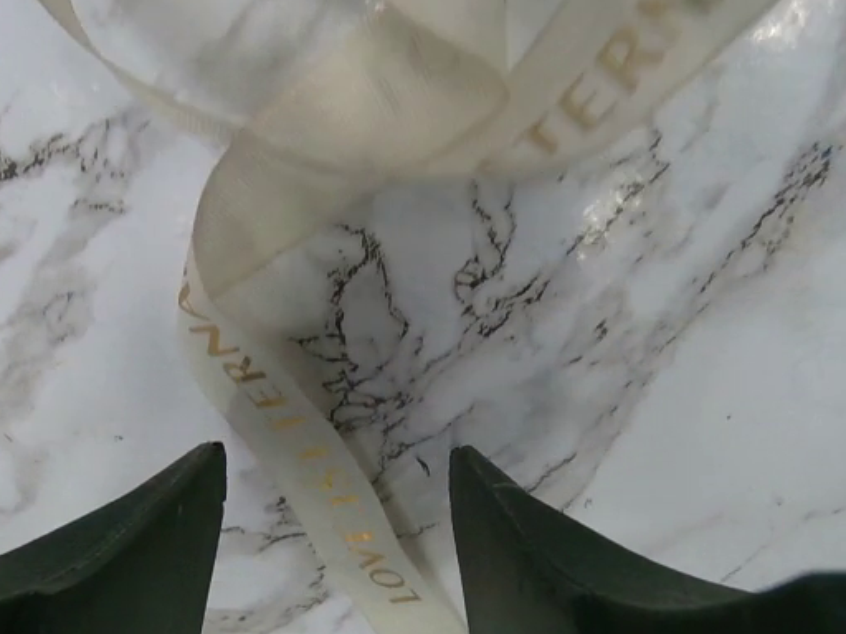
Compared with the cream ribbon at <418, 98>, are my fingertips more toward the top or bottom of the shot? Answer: bottom
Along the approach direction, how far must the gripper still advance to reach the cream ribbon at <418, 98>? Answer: 32mm
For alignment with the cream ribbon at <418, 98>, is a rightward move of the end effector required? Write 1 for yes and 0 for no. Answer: 1
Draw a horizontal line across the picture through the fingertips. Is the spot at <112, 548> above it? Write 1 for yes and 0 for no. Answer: 0
